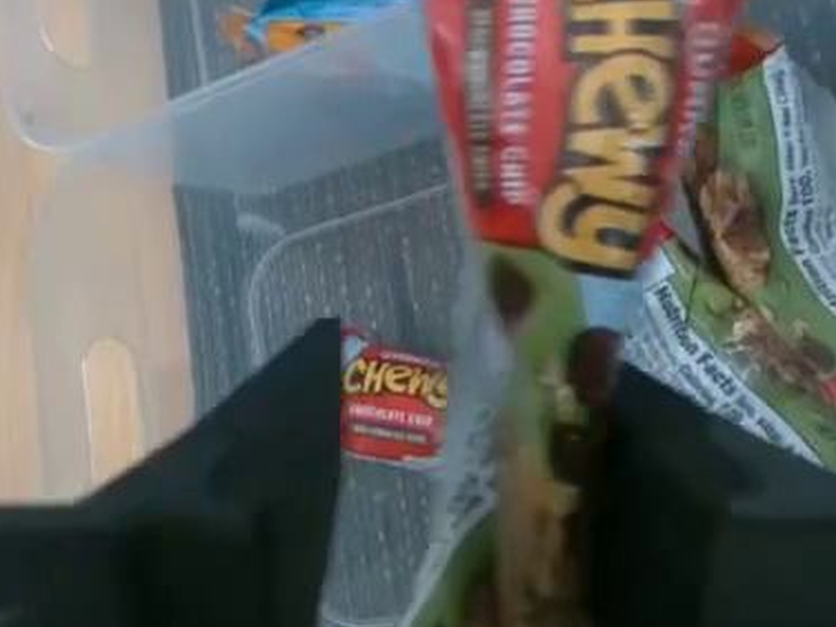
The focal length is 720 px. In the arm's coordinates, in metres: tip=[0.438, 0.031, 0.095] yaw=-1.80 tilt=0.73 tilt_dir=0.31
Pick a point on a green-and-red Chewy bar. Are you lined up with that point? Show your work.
Green-and-red Chewy bar: pixel (556, 172)
Going straight down, the gripper lands at: (559, 384)
Offset right in the image ≈ 0.024 m
Offset up in the image ≈ 0.014 m
Image right, in the arm's axes = (cos(yaw), sin(yaw)) = (cos(-1.80), sin(-1.80)) = (-0.227, -0.974)
Image up, in the arm's axes = (-sin(yaw), cos(yaw)) = (0.974, -0.227)
Move = offset right × image right + offset up × image up = 0.024 × (-0.227, -0.974) + 0.014 × (0.974, -0.227) = (0.008, -0.027) m
Target = tip + move = (0.438, 0.031) + (0.008, -0.027) = (0.446, 0.004) m
Length of the move = √(0.008² + (-0.027)²) = 0.028 m
Lined up (within 0.02 m)? 0.028 ≥ 0.02, so no
